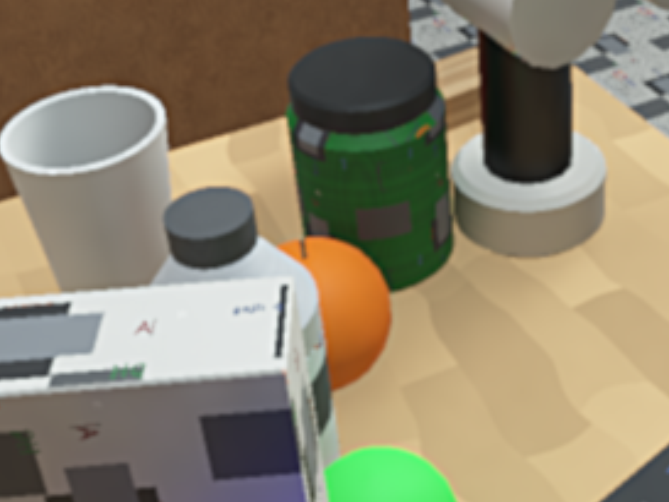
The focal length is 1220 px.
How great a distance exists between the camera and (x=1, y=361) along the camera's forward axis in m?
0.298

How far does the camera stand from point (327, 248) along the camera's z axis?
513 millimetres

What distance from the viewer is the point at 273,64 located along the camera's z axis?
96.8 cm

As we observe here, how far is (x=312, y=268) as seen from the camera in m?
0.503

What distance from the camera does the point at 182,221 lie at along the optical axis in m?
0.413

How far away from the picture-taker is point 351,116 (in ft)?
1.698

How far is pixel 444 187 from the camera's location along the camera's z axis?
1.841 feet
